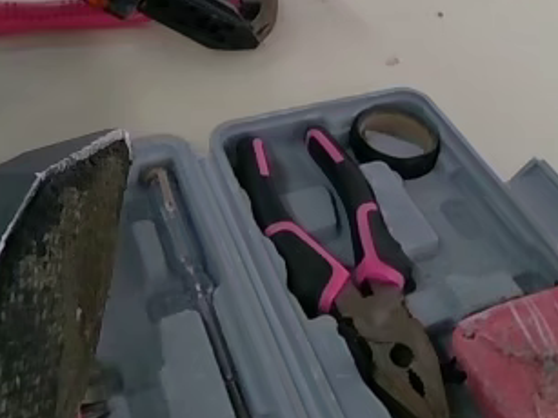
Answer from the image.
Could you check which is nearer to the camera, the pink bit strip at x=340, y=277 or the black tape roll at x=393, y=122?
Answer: The pink bit strip.
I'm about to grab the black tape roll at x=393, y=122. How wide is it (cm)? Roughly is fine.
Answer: 4 cm.
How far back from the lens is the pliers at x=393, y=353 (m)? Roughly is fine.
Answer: 0.25 m.
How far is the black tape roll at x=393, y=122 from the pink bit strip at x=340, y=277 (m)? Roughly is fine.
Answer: 0.10 m.
